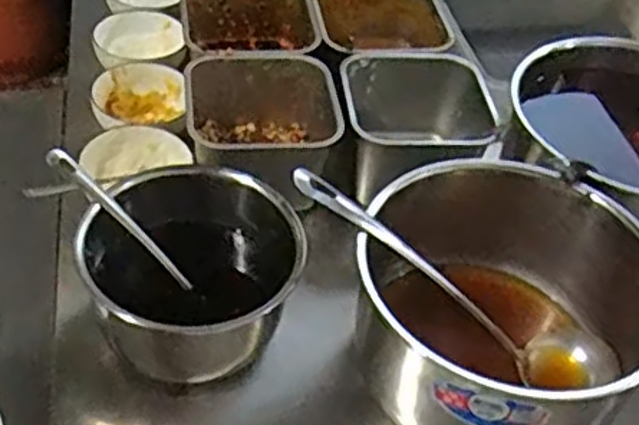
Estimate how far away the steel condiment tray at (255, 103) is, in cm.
87.9
